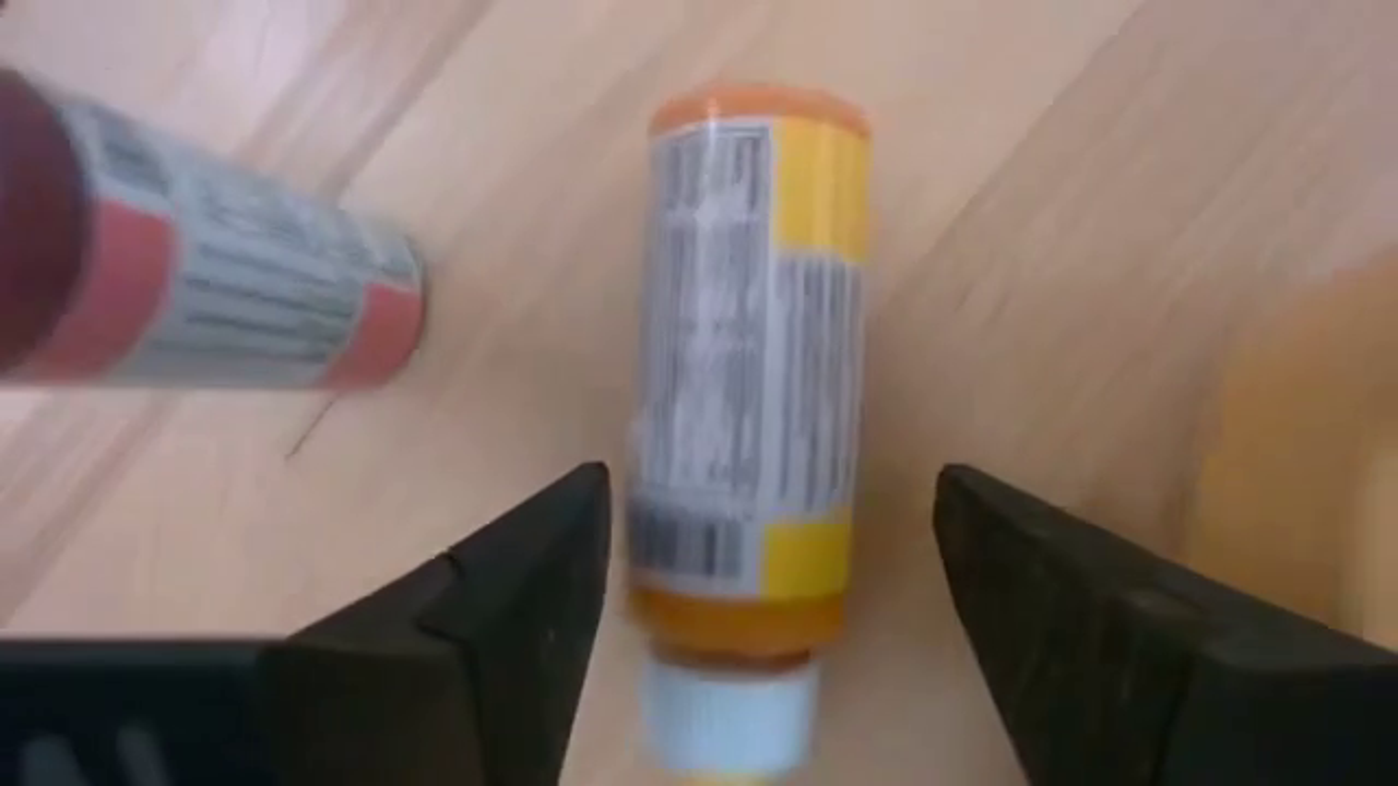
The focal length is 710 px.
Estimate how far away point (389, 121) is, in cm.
14.1
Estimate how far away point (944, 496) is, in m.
0.105
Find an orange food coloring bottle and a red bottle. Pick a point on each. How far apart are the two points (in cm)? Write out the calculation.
Orange food coloring bottle: pixel (743, 359), depth ≈ 9.7 cm
Red bottle: pixel (208, 260), depth ≈ 8.8 cm
Offset across the image ≈ 6.8 cm
Depth offset = 9.7 - 8.8 = 0.9 cm
Straight-line distance = √(offset across the image² + depth offset²) = √(6.8² + 0.9²) = 6.9 cm
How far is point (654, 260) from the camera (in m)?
0.105
